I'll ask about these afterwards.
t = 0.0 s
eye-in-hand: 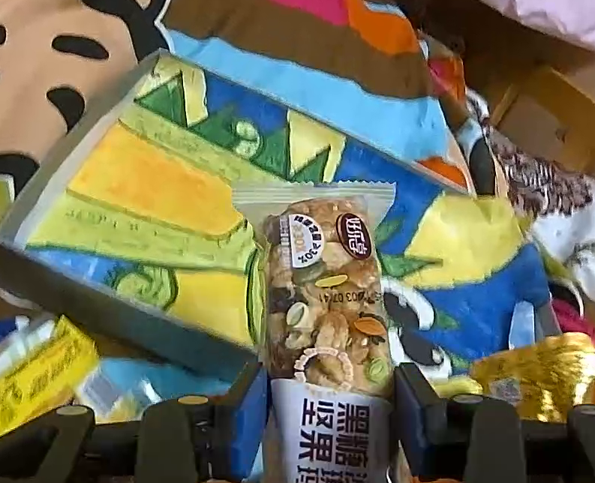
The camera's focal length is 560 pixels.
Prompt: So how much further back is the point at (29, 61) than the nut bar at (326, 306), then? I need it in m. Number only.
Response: 0.161

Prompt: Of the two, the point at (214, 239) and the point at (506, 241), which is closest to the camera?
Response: point at (214, 239)

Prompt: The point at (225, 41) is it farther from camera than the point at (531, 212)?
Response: No.

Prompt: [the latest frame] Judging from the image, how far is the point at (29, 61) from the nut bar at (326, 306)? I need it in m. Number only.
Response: 0.279

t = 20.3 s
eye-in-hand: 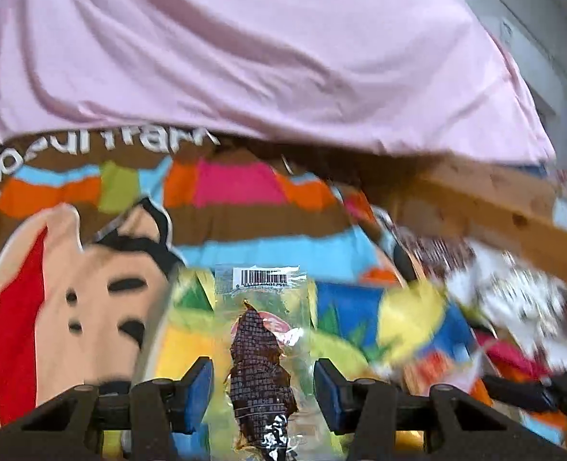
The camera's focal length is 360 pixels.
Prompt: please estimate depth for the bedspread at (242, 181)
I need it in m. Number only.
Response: 0.549

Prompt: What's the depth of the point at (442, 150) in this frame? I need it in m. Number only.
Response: 0.686

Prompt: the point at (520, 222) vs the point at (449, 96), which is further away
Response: point at (449, 96)

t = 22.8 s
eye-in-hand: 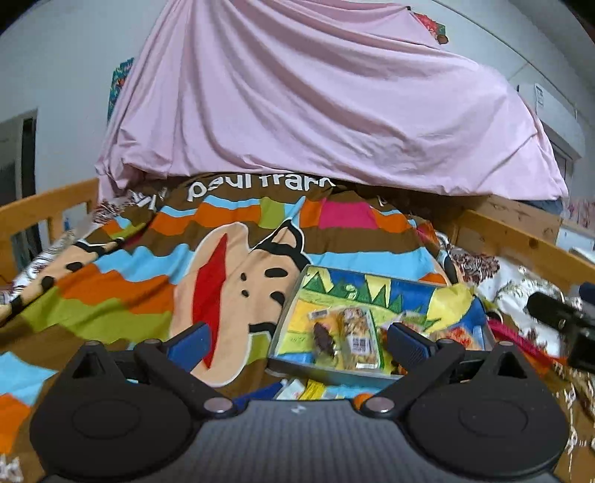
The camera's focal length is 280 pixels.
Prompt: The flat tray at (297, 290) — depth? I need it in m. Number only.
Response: 0.492

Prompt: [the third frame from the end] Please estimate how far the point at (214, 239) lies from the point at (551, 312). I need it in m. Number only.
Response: 0.249

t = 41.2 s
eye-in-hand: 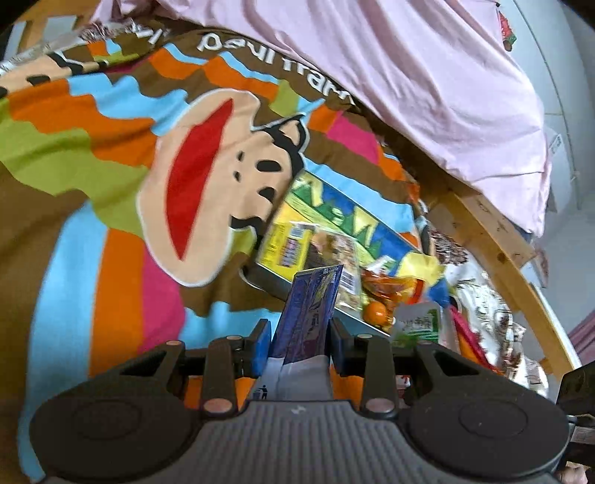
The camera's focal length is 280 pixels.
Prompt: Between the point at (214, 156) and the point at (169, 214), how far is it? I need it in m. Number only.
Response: 0.104

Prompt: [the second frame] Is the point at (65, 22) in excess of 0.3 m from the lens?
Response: Yes.

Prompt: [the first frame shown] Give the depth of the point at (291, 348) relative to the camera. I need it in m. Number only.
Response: 0.149

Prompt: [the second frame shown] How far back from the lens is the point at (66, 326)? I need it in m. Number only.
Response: 0.265

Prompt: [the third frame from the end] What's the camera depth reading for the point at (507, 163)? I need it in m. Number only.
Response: 0.696

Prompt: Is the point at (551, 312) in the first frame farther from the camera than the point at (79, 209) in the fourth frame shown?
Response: Yes.

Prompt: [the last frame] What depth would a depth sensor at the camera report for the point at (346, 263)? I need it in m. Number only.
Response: 0.365

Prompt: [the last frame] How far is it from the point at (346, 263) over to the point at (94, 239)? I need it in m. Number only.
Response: 0.296

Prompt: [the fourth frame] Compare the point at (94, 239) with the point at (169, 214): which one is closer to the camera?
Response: point at (94, 239)

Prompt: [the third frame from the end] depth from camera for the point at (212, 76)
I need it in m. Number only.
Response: 0.598

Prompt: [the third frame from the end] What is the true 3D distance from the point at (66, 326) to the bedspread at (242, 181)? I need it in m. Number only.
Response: 0.349

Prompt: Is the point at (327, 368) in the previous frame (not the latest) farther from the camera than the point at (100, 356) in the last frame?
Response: Yes.

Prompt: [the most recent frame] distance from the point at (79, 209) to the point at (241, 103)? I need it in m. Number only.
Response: 0.312

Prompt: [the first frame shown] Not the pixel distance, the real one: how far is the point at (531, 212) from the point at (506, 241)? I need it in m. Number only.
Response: 0.119

